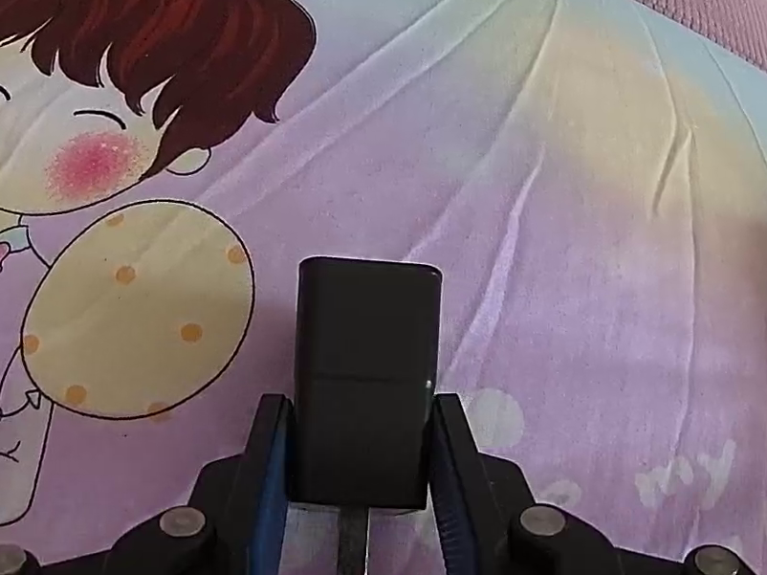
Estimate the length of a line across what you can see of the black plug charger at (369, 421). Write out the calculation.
Physical size ≈ 2.6 cm
Opposite edges: (295, 417), (426, 425)
Size in pixels = √((426 − 295)² + (425 − 417)²) = 131 px
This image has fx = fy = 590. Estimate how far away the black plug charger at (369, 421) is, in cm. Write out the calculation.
Depth = focal length × physical size / size in pixels = 590 × 2.6 / 131 = 11.7 cm
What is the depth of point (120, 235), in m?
0.16
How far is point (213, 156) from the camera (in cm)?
17.3
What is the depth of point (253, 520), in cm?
8.2
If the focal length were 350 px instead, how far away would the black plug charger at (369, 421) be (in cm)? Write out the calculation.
Depth = focal length × physical size / size in pixels = 350 × 2.6 / 131 = 6.9 cm
